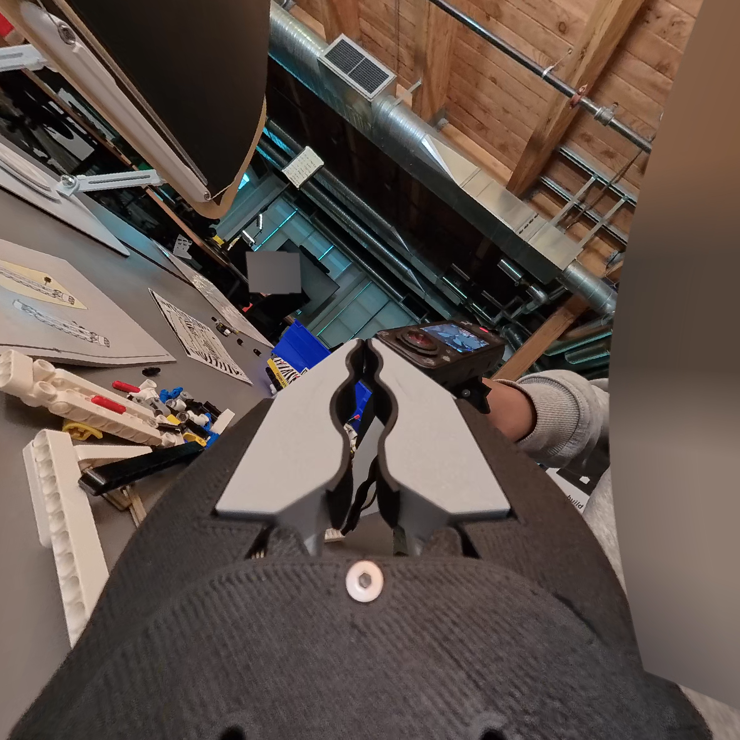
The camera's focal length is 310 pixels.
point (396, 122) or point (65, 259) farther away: point (396, 122)
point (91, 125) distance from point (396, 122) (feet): 10.2
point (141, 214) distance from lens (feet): 16.0
